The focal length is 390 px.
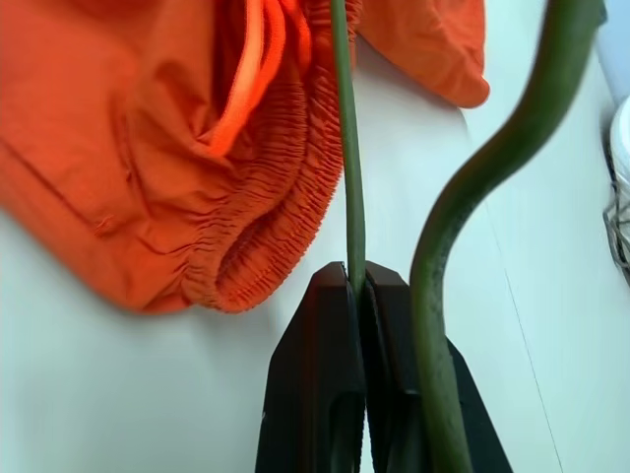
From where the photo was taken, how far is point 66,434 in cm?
11.5

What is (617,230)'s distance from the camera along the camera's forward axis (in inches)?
16.92

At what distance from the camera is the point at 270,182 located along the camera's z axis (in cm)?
13.2

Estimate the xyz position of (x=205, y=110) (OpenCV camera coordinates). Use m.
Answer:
(-0.036, -0.043, 0.133)

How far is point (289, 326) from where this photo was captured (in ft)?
0.235

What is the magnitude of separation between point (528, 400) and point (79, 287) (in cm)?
29.0

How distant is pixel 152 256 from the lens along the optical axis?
12.7 centimetres

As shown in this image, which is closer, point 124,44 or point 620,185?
point 124,44

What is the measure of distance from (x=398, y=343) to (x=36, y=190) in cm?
11.0

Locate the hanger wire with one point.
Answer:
[346, 147]

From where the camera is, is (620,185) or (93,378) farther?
(620,185)

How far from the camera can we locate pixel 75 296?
0.120m

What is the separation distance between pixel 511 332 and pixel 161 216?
258 millimetres

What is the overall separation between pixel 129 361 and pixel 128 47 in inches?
4.26

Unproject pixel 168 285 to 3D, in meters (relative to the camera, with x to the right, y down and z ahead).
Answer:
(-0.046, 0.016, 0.126)

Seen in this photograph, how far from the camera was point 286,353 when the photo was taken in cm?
6.7

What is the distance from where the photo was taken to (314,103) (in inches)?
4.83
